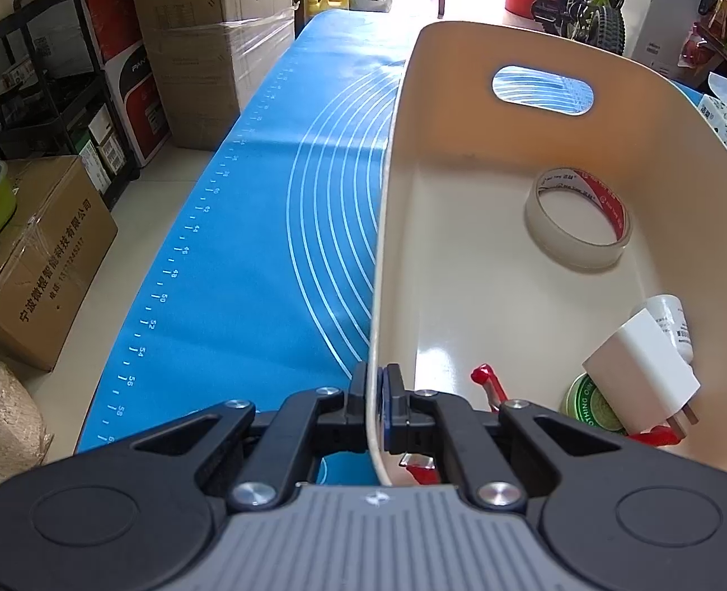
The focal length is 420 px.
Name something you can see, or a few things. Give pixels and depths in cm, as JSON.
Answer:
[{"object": "cream plastic oval bin", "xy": [725, 198], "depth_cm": 17.0}, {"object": "small white bottle", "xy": [672, 316], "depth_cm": 19.5}, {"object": "green round tin", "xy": [591, 405], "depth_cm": 18.5}, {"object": "red-printed core", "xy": [580, 220], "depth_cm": 28.2}, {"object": "blue silicone baking mat", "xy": [266, 243], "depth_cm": 27.0}, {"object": "white square plug adapter", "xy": [641, 372], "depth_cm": 15.6}]

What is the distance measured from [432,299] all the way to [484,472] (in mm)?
185

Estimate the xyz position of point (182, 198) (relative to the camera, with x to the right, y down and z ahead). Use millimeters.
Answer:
(-441, -231, 925)

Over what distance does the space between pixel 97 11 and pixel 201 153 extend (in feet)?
1.62

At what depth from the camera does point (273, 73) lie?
0.40 meters

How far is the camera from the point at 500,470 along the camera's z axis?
64 mm

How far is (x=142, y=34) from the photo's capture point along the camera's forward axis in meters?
0.73

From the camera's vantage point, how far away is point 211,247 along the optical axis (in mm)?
267

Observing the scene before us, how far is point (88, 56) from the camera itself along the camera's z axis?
0.66 m

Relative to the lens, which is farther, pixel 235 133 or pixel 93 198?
pixel 93 198

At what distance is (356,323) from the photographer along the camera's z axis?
238 mm

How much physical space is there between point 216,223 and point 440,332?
0.560ft

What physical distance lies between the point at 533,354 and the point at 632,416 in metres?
0.07

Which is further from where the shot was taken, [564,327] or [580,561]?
[564,327]

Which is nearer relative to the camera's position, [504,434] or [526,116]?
[504,434]

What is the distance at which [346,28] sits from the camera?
1.534 feet

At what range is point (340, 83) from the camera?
0.38 metres

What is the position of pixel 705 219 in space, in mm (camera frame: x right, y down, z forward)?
(212, -44, 191)
